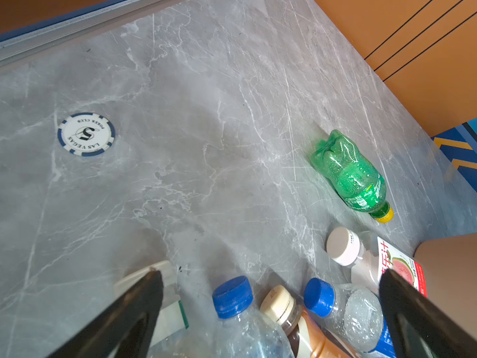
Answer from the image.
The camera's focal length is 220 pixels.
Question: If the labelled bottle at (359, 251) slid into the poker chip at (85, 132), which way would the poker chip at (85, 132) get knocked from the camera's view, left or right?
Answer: Left.

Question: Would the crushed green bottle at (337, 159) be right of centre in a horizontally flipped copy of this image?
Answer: No.

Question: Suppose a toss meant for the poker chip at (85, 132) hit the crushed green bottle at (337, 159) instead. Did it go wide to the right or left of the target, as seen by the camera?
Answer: Right.

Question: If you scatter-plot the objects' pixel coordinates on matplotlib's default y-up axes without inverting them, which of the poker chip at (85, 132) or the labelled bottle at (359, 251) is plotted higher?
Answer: The labelled bottle.

